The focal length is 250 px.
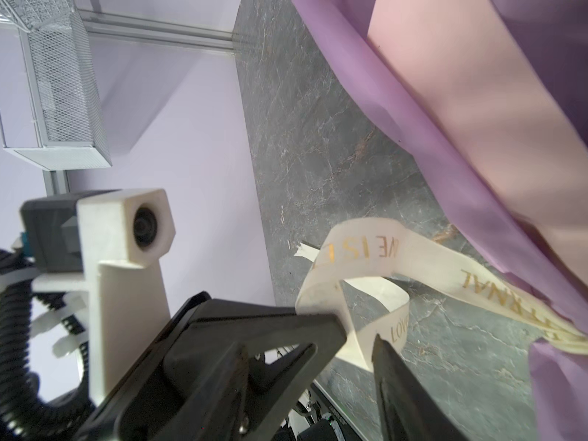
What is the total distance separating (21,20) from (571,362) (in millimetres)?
697

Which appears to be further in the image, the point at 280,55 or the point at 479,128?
the point at 280,55

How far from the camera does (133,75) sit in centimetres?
57.5

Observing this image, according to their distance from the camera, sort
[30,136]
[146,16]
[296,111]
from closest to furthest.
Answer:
[296,111], [30,136], [146,16]

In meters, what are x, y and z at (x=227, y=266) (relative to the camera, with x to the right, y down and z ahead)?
(-0.162, 0.106, 0.633)

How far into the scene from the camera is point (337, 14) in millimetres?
150

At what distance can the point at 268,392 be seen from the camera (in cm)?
13.2

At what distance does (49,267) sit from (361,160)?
0.764 ft

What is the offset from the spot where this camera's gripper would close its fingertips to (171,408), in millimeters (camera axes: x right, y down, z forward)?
(-59, 29, 19)

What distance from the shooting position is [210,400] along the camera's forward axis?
0.221ft

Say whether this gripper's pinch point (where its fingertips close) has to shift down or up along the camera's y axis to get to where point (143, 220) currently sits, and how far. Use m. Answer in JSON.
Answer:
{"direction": "up", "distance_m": 0.048}

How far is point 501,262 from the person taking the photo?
0.104m

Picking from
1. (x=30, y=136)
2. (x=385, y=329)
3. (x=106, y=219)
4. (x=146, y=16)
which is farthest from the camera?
(x=146, y=16)

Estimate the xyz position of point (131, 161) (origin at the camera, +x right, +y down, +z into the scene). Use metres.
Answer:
(-0.356, -0.123, 0.571)

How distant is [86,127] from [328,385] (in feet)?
1.832

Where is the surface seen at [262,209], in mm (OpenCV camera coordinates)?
(-72, -26, 604)

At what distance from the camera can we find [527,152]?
3.09 inches

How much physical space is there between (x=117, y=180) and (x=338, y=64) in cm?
57.6

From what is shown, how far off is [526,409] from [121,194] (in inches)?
10.03

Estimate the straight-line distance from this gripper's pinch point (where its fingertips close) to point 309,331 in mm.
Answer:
25

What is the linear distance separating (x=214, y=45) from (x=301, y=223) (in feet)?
1.678

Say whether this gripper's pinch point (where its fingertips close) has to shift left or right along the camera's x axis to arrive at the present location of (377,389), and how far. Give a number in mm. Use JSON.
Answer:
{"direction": "right", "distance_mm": 25}

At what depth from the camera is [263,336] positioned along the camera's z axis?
4.68 inches

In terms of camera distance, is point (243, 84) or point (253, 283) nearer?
point (243, 84)

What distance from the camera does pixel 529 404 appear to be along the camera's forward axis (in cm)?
14.6

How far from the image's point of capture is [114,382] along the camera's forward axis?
11.7cm

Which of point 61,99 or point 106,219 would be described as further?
point 61,99
